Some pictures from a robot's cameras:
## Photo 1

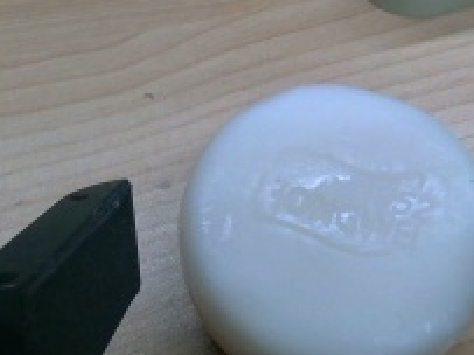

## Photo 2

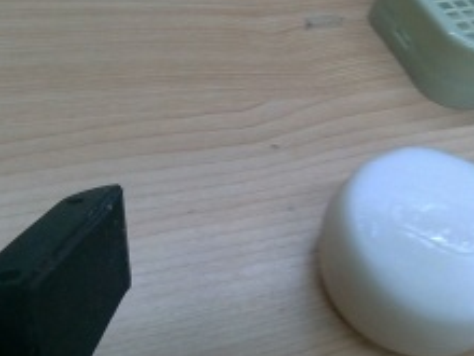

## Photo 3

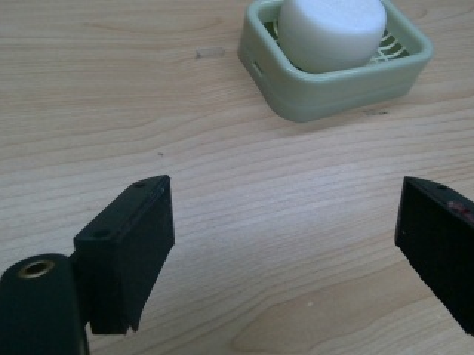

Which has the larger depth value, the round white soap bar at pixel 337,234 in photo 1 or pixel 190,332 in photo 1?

Pixel 190,332 in photo 1.

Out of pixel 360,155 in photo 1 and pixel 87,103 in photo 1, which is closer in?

Pixel 360,155 in photo 1.

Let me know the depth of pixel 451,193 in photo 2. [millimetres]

140 mm.

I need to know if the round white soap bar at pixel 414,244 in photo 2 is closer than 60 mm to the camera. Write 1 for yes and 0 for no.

0

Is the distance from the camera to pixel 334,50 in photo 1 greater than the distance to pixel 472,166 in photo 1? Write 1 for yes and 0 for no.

1

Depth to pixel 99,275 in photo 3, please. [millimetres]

67 mm.

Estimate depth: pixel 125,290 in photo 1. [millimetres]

89 mm.

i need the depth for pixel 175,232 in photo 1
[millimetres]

133 mm.

